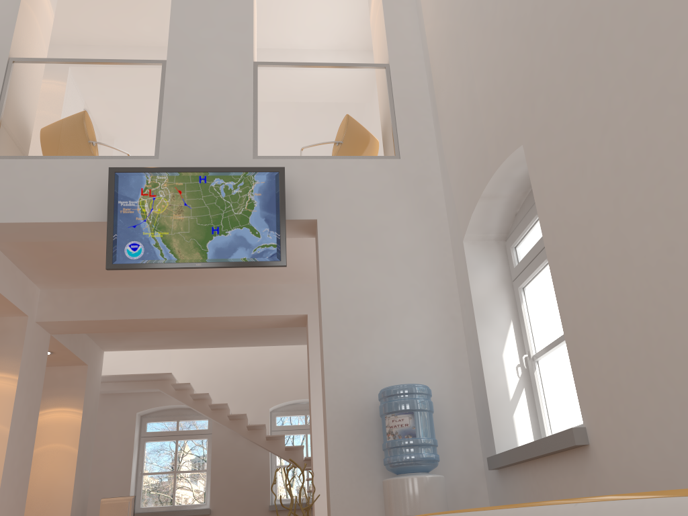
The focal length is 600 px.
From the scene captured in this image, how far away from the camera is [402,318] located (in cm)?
470

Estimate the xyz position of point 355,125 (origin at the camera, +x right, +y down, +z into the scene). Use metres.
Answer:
(0.11, -1.21, 5.46)

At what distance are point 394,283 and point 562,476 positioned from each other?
2104 millimetres

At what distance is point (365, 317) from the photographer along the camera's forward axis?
184 inches

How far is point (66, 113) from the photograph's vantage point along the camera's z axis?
17.2 ft

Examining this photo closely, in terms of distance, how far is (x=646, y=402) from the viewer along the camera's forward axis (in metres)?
2.35

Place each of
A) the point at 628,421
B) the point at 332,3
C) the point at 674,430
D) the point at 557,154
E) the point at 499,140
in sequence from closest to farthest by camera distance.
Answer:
the point at 674,430 → the point at 628,421 → the point at 557,154 → the point at 499,140 → the point at 332,3

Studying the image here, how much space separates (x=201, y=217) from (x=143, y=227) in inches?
17.9

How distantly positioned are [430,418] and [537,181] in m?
1.75

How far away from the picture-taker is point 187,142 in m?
5.20

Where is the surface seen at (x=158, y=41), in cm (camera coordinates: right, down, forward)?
(-261, -304, 840)

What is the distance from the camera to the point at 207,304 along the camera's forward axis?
717 cm

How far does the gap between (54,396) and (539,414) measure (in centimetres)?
709

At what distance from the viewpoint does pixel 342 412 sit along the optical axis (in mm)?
4364

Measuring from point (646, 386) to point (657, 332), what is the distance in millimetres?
238

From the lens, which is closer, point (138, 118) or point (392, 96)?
point (138, 118)

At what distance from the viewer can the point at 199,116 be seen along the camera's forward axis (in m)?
5.33

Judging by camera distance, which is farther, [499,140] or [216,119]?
[216,119]

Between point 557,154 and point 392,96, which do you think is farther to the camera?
point 392,96

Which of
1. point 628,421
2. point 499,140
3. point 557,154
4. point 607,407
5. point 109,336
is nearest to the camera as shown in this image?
point 628,421

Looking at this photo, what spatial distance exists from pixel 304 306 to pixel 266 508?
453cm

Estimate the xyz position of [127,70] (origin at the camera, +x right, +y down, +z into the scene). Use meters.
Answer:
(-1.99, -1.73, 5.49)

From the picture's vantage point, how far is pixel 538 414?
4122 mm
